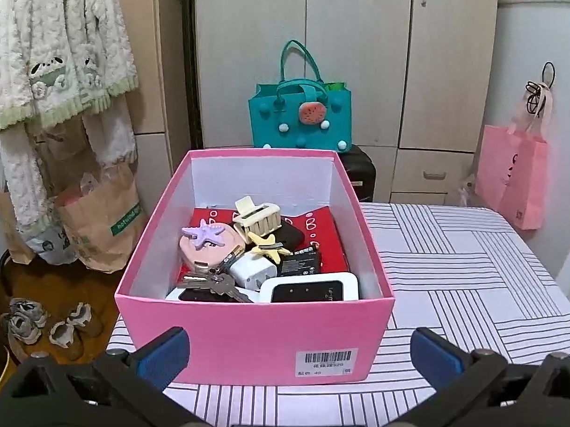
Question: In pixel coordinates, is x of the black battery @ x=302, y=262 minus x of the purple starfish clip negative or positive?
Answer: positive

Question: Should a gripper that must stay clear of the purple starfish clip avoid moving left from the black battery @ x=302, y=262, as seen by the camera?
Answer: yes

